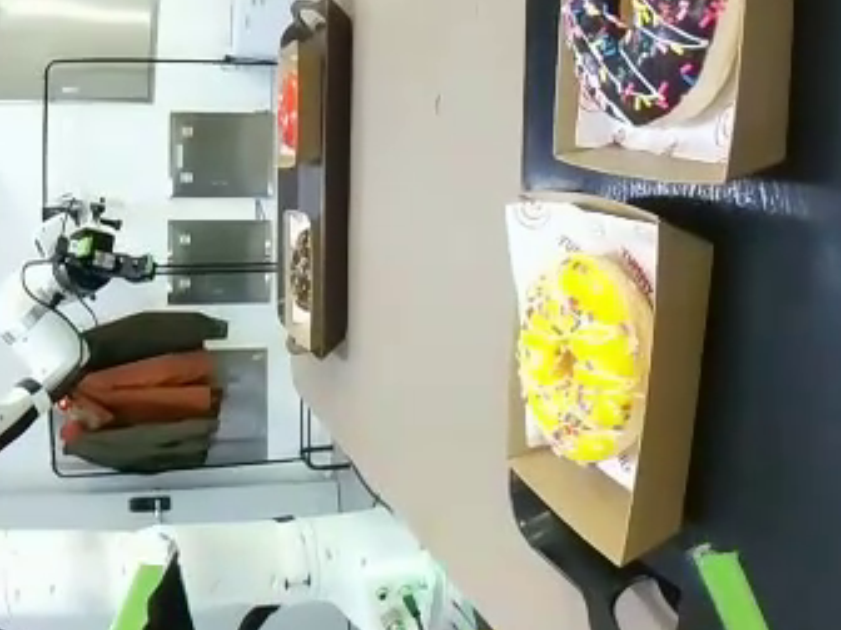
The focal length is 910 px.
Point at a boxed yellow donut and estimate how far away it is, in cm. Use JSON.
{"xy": [609, 281], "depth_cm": 37.5}
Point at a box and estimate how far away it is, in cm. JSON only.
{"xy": [739, 136], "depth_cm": 28.8}
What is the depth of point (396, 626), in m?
1.09
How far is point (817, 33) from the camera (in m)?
0.28
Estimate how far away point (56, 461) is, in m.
4.17
